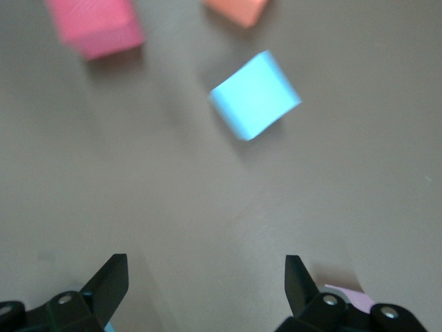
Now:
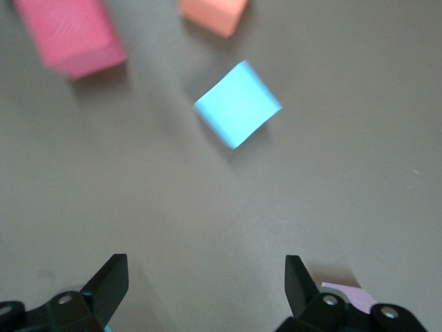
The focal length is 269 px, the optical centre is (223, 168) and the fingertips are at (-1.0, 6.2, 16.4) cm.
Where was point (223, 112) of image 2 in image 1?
[240, 101]
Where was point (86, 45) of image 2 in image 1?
[104, 23]
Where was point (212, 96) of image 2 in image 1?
[230, 85]
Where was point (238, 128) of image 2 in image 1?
[254, 119]
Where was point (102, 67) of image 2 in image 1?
[118, 48]
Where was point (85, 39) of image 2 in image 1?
[104, 17]
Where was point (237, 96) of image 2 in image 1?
[256, 86]
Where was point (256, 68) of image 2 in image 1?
[277, 59]
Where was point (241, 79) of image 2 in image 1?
[260, 70]
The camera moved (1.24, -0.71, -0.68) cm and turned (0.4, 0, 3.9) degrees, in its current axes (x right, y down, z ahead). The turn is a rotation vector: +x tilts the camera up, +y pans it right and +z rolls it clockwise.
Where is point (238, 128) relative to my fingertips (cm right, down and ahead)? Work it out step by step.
Same point in image 1: (254, 119)
Lens distortion: small
With the camera's turn undone = (254, 119) rotated by (-0.4, 0, -3.9) degrees = (251, 119)
Parallax in x = 251 - 238 = 13 px
Pixels from centre = 251 - 223 = 28 px
Depth = (focal length × move right - pixels from centre × move ahead) / parallax = (269 × 1.24 - 28 × (-0.68)) / 13 = (333.56 - (-19.04)) / 13 = 352.6 / 13 = 27.1 cm
Right of the camera = (x - centre x) × depth / focal length = (238 - 223) × 27.1 / 269 = 1.5 cm
Down from the camera = (y - centre y) × depth / focal length = (128 - 168) × 27.1 / 269 = -4.0 cm
Offset = (right, down, depth) - fingertips = (1.5, -4.0, 27.1) - (-1.0, 6.2, 16.4) = (2.5, -10.2, 10.7) cm
Between the fingers? no
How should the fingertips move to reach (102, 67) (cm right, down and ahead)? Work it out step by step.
Same point in image 1: (118, 48)
Lens distortion: small
With the camera's turn undone = (118, 48) rotated by (-0.4, 0, -3.9) degrees = (110, 58)
Parallax in y = 58 - 67 = -9 px, too small to triangulate
Depth ≈ 29.0 cm
Right of the camera ≈ -13.2 cm
Down from the camera ≈ -11.1 cm
Offset = (right, down, depth) - fingertips = (-13.2, -11.1, 29.0) - (-1.0, 6.2, 16.4) = (-12.2, -17.3, 12.6) cm
Between the fingers? no
